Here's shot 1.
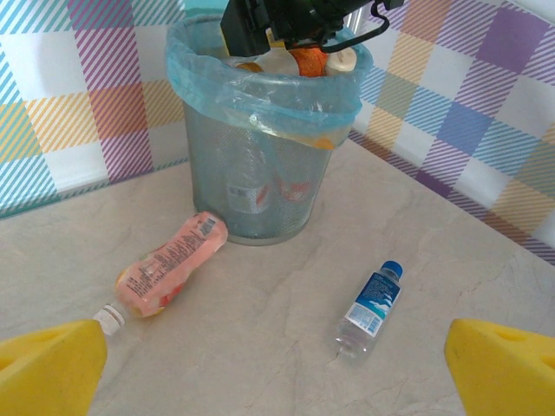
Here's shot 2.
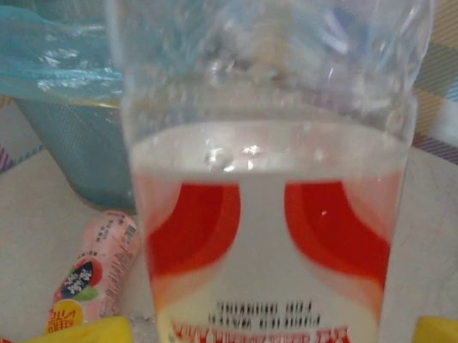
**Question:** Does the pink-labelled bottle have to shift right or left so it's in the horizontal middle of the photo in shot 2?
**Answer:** Right.

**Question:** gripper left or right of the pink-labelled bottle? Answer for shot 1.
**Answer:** Right.

